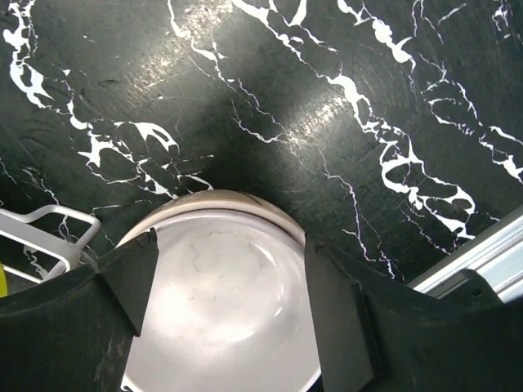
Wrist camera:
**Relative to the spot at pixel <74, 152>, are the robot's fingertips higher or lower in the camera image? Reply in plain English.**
The robot's fingertips are lower in the camera image.

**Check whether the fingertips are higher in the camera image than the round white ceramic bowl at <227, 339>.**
Yes.

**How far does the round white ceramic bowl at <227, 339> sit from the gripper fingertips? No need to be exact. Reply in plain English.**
From the end effector fingertips to the round white ceramic bowl at <227, 339> it is 0.09 meters.

